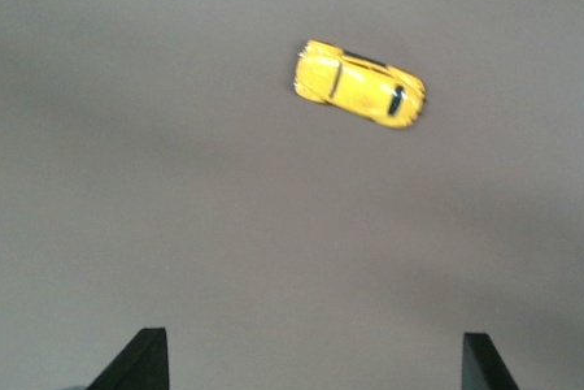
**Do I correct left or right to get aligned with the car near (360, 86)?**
right

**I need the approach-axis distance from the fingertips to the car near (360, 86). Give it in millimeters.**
242 millimetres

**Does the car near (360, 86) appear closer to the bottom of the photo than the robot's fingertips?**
no

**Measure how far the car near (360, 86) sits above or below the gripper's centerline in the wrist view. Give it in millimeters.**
89 millimetres up

